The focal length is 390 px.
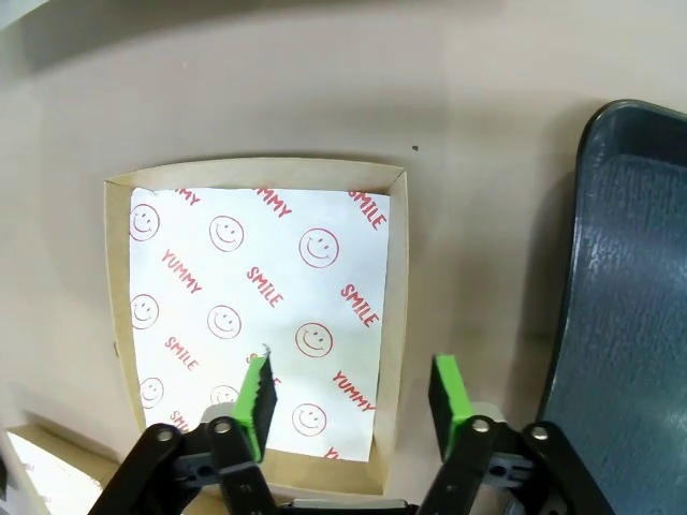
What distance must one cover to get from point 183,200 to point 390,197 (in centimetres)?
9.9

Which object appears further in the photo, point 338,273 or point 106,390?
point 106,390

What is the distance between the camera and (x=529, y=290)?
16.1 cm

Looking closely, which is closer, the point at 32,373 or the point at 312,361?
the point at 312,361

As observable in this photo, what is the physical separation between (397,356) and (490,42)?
15.0 cm

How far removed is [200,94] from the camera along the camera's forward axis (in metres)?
0.166

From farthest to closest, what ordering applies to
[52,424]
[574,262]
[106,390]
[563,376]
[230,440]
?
[52,424] > [106,390] > [563,376] > [574,262] > [230,440]

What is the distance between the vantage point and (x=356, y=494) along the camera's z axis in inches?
7.19

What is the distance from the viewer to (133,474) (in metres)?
0.074

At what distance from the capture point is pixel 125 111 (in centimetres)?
17.4

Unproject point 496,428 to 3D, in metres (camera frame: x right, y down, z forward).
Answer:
(0.041, 0.043, 0.093)

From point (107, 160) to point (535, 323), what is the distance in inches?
9.24

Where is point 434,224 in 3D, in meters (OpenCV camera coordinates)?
(0.038, -0.018, 0.162)

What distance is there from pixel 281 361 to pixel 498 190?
129 mm

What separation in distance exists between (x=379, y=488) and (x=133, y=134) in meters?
0.228

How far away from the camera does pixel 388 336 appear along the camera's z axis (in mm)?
176

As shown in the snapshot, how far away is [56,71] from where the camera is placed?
0.578 feet

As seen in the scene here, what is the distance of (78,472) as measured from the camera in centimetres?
20.7

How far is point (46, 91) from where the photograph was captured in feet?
0.590

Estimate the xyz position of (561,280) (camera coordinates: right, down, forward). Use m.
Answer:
(0.098, 0.006, 0.157)

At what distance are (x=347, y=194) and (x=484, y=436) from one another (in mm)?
111

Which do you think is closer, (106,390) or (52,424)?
(106,390)

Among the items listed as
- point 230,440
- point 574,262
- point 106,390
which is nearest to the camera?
point 230,440
